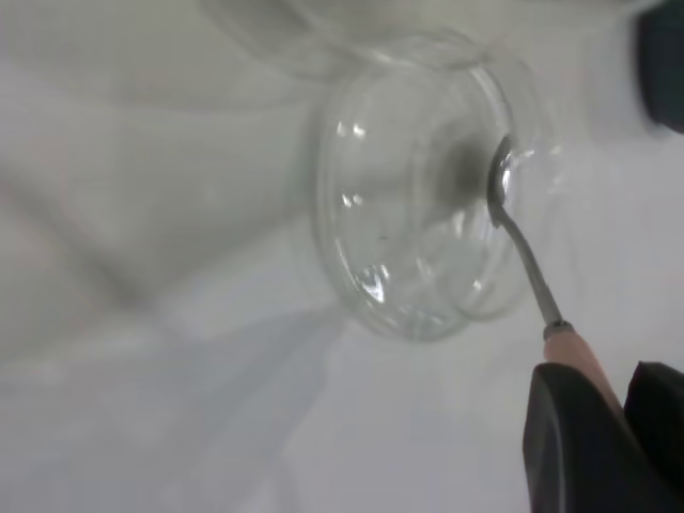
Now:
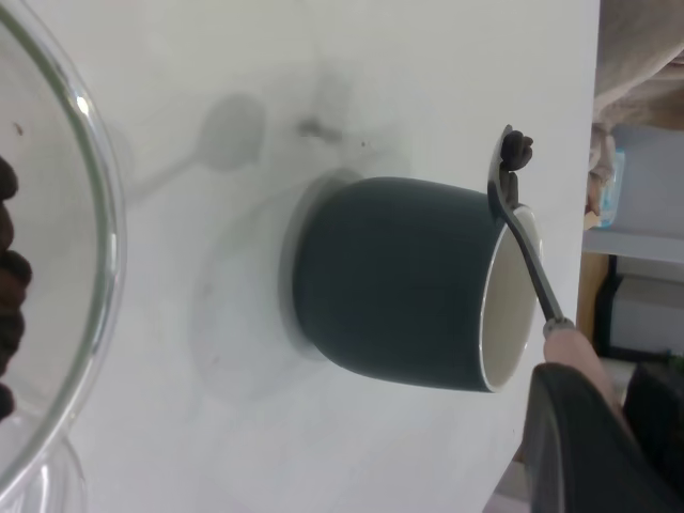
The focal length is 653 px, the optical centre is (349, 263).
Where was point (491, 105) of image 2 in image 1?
out of view
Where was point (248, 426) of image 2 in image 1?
[616, 194]
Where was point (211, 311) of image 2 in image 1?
[589, 71]
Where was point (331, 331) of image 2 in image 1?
out of view
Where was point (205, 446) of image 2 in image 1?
[592, 200]
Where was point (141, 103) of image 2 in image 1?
out of view
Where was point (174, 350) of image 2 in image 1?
[570, 100]
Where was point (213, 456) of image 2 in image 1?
[597, 213]
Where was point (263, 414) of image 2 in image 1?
[624, 185]
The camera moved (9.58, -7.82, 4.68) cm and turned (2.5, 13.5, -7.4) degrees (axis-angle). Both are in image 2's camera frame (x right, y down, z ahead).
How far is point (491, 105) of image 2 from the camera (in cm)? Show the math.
In image 1: out of view, so can't triangulate
Depth ≈ 48.7 cm
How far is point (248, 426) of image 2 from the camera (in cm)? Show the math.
In image 1: (616, 194)
Lens distortion: small
Corrected for the turn = (616, 194) rotated by (-2.5, -13.5, 7.4) degrees = (454, 249)
Parallax in x = 454 − 248 = 206 px
Pixels from centre = 454 − 349 = 105 px
Depth = (focal length × move right − pixels from centre × move ahead) / parallax = (653 × 9.58 − 105 × 4.68) / 206 = (6255.74 − 491.4) / 206 = 5764.34 / 206 = 28.0 cm
